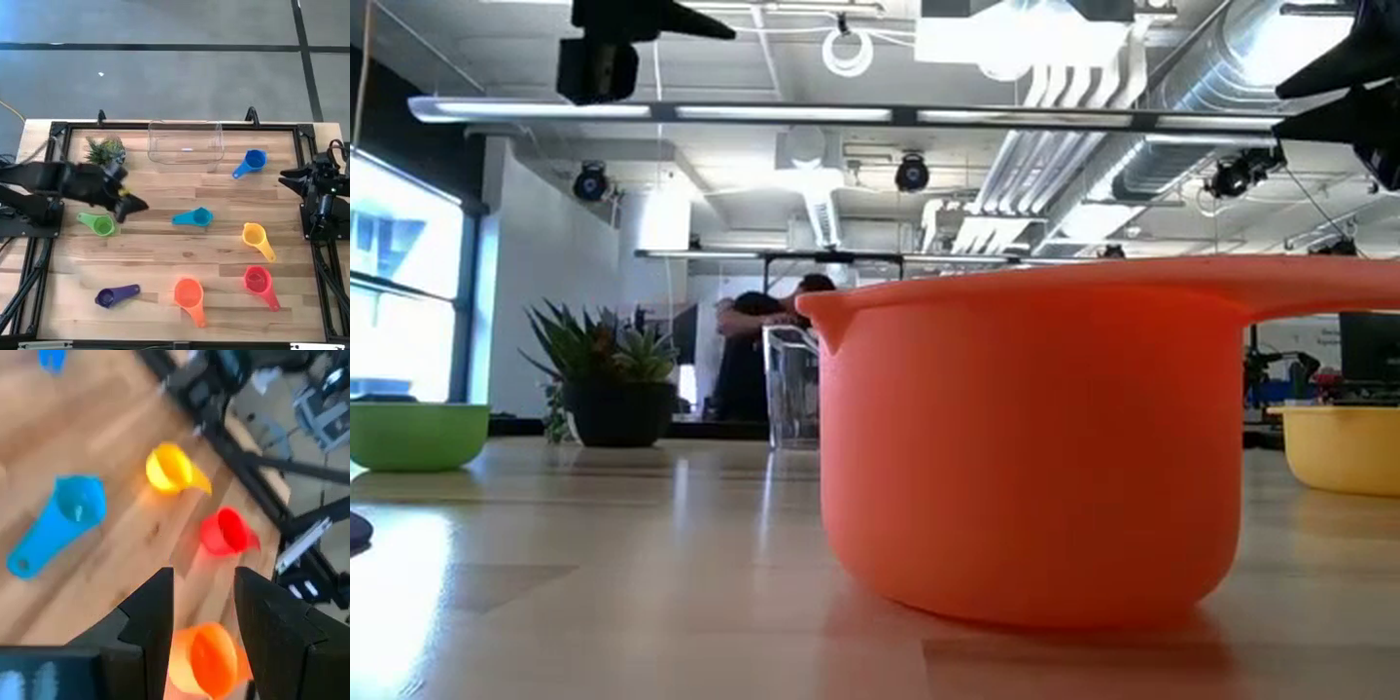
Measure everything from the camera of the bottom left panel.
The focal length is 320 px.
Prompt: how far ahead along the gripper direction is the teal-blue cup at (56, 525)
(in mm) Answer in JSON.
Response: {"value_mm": 217}

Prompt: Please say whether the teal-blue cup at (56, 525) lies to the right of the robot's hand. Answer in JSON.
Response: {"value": false}

